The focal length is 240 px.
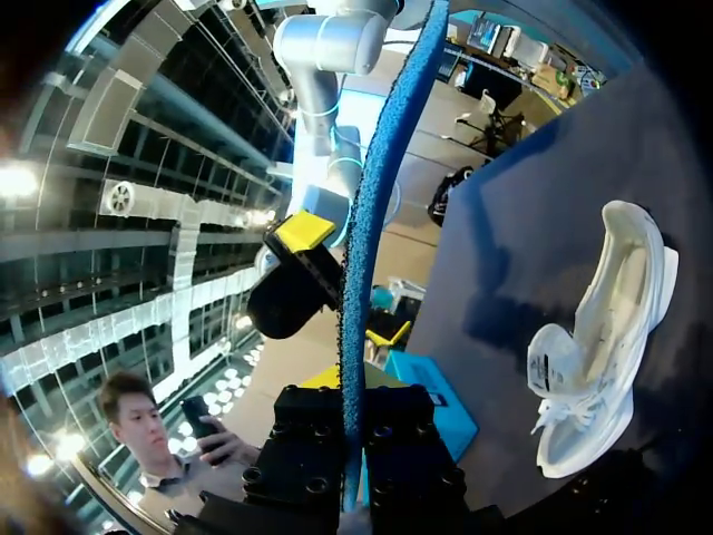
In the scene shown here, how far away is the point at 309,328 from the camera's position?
8.759ft

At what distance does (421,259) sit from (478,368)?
1.965 metres

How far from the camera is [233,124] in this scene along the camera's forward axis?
3.968 metres

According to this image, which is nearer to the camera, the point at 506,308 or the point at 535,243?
the point at 535,243

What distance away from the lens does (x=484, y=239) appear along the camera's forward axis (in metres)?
0.562

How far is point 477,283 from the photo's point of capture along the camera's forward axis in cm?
54.9

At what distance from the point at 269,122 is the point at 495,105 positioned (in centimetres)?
562.7

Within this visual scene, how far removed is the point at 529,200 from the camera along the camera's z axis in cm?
37.5

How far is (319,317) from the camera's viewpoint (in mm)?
2624

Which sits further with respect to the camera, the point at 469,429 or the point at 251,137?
the point at 251,137

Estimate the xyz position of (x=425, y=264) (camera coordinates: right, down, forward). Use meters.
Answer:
(0.713, -0.087, 2.325)

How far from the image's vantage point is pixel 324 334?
2.660m

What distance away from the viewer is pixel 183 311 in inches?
153.79

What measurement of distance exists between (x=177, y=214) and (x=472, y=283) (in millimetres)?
4600

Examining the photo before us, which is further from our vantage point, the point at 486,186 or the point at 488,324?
the point at 486,186

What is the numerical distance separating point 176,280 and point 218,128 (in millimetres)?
3106

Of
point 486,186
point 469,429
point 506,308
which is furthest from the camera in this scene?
point 486,186

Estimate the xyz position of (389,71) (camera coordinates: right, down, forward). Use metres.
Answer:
(0.366, -2.133, 1.800)

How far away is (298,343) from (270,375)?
519 millimetres

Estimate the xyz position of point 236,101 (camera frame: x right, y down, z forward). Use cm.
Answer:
(-262.3, -380.6, 371.7)

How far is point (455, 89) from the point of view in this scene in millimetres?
1782

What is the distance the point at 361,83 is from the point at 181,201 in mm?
3593

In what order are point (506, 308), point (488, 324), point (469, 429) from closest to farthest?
point (469, 429) → point (506, 308) → point (488, 324)
